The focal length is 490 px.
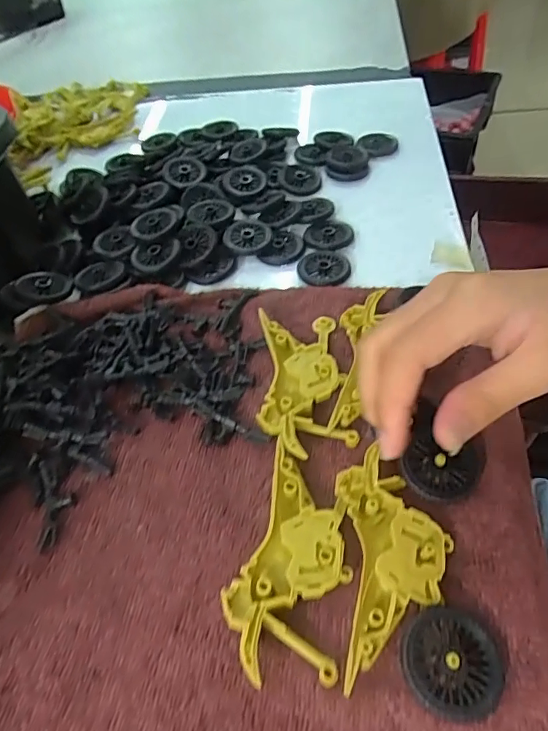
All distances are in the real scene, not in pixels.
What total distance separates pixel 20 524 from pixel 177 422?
0.09 metres

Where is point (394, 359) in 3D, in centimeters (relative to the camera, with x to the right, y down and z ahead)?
(5.0, -0.3, 20.4)

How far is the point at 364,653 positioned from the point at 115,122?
21.72 inches

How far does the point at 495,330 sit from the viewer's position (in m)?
0.20

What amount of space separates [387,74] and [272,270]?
1.158 ft

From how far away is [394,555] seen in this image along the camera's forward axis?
21.8 cm

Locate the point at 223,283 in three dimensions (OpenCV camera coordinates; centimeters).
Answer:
(-3.7, -6.1, 36.1)

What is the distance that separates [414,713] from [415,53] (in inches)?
94.55

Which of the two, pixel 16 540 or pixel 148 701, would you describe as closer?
pixel 148 701

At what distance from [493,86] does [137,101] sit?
1177 millimetres

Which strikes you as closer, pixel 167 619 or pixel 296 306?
pixel 167 619

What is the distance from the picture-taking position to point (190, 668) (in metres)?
0.20

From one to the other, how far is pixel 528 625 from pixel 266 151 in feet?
1.34

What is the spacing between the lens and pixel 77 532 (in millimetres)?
247

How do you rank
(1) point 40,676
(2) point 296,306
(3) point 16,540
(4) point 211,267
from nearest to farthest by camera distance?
(1) point 40,676, (3) point 16,540, (2) point 296,306, (4) point 211,267

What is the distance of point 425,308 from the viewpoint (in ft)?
0.70

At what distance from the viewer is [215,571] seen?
8.92 inches

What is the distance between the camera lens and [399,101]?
519mm

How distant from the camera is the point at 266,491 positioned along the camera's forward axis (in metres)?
0.25

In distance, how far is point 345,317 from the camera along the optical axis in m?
0.30

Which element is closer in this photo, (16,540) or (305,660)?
(305,660)

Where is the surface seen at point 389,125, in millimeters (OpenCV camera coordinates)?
(112, -234, 476)

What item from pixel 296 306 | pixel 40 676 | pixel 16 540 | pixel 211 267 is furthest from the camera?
pixel 211 267
